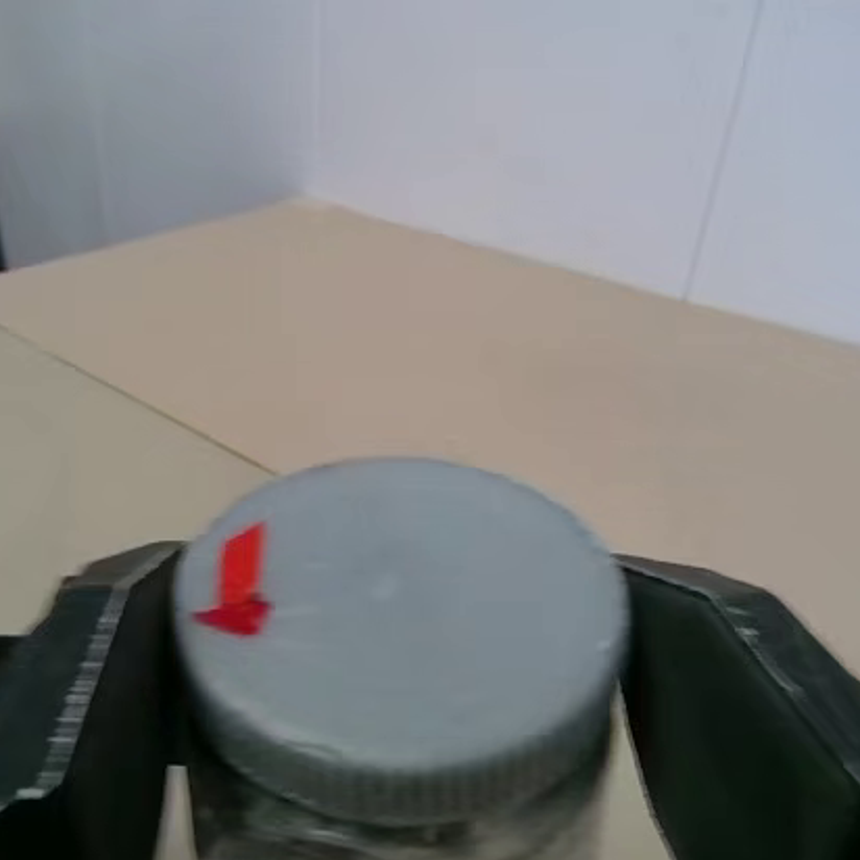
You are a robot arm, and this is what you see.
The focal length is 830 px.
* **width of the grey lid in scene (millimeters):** 43
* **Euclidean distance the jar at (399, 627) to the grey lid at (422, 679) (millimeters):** 7
